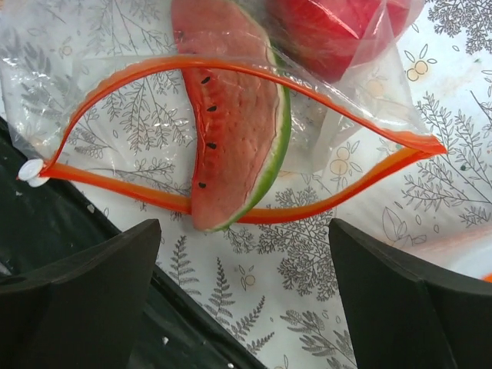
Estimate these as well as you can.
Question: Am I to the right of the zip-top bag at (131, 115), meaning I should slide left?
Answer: Yes.

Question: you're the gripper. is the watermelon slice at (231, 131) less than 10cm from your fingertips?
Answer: Yes.

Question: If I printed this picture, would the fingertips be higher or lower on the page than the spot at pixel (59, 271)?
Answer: Higher.

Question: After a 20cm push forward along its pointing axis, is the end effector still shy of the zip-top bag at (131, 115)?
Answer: No.

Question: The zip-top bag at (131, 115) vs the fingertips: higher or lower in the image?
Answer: Higher.

